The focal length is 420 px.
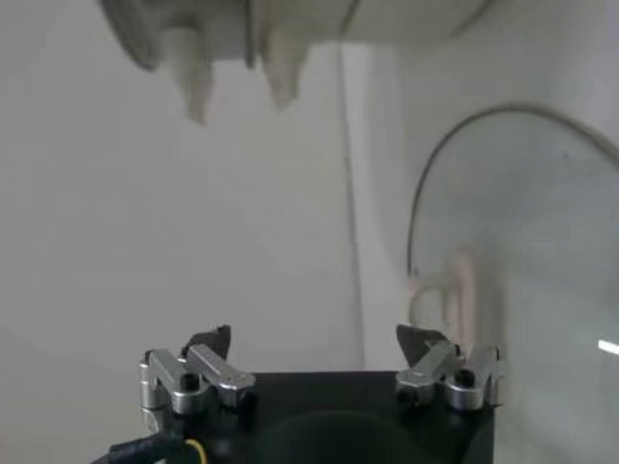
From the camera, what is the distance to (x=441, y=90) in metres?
0.327

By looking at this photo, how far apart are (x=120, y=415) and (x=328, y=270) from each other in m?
0.392

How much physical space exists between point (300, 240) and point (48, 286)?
37.3cm

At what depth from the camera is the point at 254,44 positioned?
0.235 meters

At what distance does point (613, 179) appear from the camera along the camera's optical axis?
19.2 centimetres

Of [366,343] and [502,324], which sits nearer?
[502,324]

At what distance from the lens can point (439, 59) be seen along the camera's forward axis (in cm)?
32.5

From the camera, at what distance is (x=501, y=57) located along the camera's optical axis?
253 mm

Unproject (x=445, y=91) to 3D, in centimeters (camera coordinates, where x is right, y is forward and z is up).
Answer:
(10.4, 32.3, 10.8)

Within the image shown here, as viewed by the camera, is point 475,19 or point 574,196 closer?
point 574,196

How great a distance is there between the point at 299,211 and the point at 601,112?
1.483ft

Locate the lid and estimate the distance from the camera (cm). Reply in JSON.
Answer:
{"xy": [554, 252], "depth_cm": 23.3}

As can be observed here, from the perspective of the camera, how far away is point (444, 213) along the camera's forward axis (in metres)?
0.347

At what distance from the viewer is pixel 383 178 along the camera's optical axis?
47.8 centimetres

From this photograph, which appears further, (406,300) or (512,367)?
(406,300)

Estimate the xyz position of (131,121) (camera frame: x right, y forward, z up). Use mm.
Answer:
(-247, 565, 153)

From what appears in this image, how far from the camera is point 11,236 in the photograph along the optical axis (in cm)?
56.2

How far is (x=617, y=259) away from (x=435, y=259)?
0.176 metres
